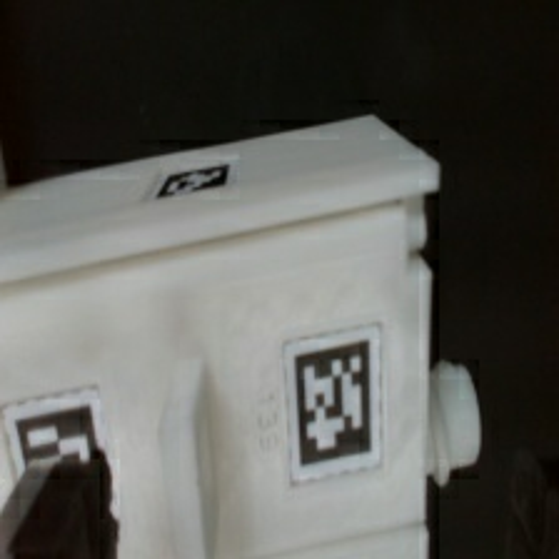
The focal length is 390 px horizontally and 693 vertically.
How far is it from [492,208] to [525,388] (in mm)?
53

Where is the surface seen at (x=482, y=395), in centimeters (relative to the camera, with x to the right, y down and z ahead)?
(9.0, 3.1, 17.8)

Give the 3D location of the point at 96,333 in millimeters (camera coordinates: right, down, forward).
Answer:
(-49, 9, 103)

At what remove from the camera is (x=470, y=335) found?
172 mm

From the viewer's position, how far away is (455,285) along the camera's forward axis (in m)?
0.17

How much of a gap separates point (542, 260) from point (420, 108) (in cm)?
6.8

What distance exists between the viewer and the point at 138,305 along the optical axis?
0.336 feet

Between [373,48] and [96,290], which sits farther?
[373,48]

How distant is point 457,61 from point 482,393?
3.29 inches

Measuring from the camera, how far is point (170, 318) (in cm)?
10.3

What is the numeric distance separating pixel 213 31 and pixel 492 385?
0.15 metres

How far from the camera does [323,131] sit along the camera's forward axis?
0.14 m

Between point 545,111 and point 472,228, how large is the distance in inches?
1.46

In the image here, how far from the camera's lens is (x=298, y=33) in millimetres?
145

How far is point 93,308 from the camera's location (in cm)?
10.2

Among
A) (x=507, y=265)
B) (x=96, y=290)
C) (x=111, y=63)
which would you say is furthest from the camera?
(x=507, y=265)

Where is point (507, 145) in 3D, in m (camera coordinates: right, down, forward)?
(0.090, -0.029, 0.158)

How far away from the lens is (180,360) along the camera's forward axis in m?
0.11

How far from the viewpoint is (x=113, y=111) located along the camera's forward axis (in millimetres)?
145

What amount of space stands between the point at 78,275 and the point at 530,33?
0.537 feet

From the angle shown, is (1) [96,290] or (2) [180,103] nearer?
(1) [96,290]

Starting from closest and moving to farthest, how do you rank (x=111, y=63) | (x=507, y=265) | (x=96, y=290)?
(x=96, y=290) → (x=111, y=63) → (x=507, y=265)
